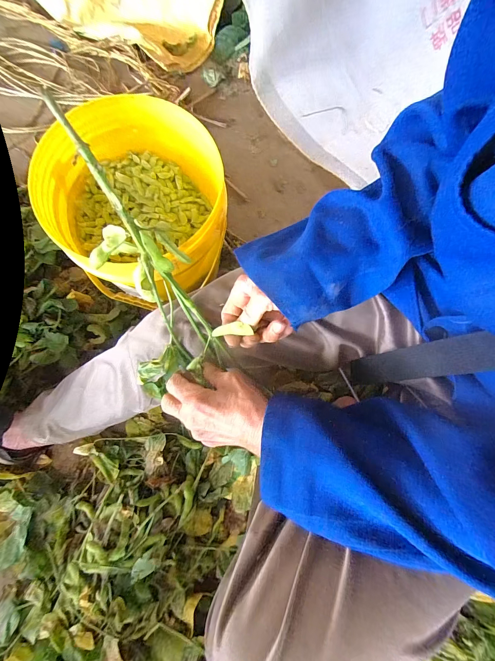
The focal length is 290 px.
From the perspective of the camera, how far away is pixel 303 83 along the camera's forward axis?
2.317 feet

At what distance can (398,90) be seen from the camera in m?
0.756

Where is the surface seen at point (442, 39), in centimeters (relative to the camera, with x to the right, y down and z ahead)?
(50.1, -74.5, 75.3)

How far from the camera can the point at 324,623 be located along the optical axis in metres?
0.210

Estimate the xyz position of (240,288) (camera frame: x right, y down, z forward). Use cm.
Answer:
(-0.7, -4.5, 31.0)

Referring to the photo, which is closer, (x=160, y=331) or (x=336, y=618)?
(x=336, y=618)

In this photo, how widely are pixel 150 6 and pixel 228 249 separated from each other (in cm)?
73.7

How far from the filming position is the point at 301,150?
0.727m

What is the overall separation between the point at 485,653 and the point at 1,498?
0.757 meters

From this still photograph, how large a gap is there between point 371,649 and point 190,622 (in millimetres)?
417

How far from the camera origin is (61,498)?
0.531 meters

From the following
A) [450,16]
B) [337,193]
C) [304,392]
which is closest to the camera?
[337,193]

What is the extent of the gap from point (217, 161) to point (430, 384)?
0.389 m

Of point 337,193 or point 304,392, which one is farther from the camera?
point 304,392

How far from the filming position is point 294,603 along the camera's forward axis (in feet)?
0.711

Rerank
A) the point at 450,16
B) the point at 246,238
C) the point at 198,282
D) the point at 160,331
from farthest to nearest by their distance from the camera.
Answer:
the point at 450,16
the point at 246,238
the point at 198,282
the point at 160,331

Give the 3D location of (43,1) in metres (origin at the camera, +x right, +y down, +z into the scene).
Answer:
(-0.536, -0.866, 0.772)

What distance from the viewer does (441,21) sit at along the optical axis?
28.99 inches

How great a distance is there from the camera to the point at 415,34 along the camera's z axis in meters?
0.731

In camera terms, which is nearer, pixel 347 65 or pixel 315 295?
pixel 315 295

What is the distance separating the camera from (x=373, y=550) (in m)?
0.229

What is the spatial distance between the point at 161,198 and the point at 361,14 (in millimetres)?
695

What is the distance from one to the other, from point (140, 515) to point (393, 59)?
1.156 meters
